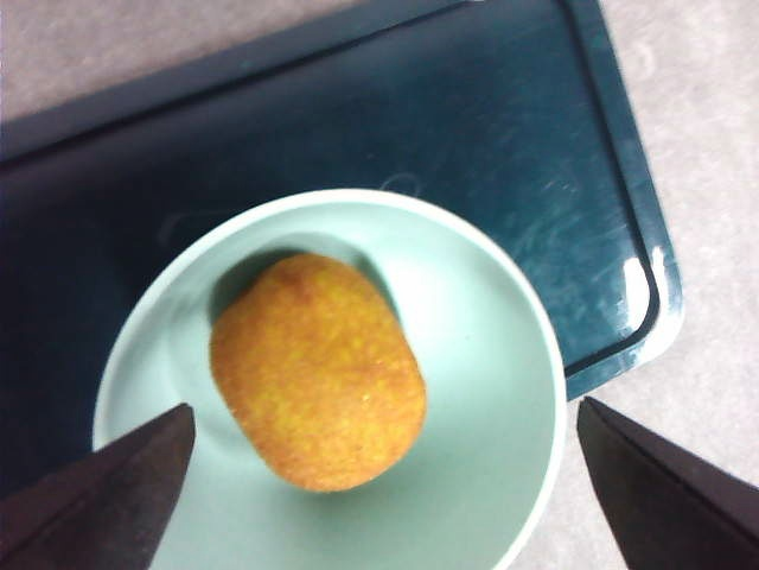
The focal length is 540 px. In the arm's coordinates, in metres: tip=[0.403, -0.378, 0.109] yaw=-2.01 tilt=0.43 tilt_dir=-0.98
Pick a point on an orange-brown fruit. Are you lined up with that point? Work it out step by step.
Orange-brown fruit: pixel (318, 372)
Spot straight below the gripper: (370, 394)
Gap right in the image ≈ -0.014 m
Gap up in the image ≈ 0.007 m
Image right, in the arm's axes = (cos(yaw), sin(yaw)) = (cos(-2.01), sin(-2.01)) = (-0.425, -0.905)
Image up, in the arm's axes = (-sin(yaw), cos(yaw)) = (0.905, -0.425)
Move = gap right × image right + gap up × image up = -0.014 × (-0.425, -0.905) + 0.007 × (0.905, -0.425) = (0.012, 0.010) m
New position = tip + move = (0.403, -0.378) + (0.012, 0.010) = (0.415, -0.368) m
Length of the move = √(0.012² + 0.010²) = 0.016 m
Lined up (within 0.02 m)? 0.016 < 0.02, so yes
